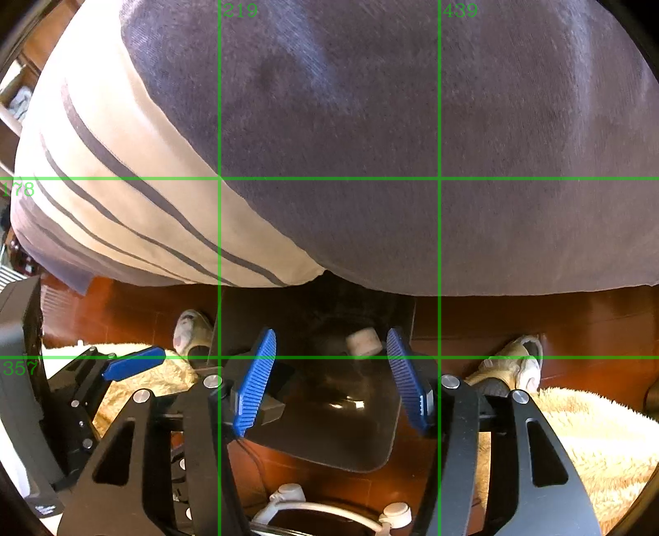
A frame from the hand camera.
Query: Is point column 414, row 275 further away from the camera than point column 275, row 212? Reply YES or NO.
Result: YES.
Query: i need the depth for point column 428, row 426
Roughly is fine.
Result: Point column 428, row 426 sits about 6 centimetres away.
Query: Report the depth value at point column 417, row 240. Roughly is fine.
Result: Around 11 centimetres.
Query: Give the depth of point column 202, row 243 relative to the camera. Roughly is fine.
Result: Approximately 13 centimetres.
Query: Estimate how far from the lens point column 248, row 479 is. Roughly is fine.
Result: The camera is 38 centimetres from point column 248, row 479.
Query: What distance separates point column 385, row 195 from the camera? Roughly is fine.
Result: About 8 centimetres.
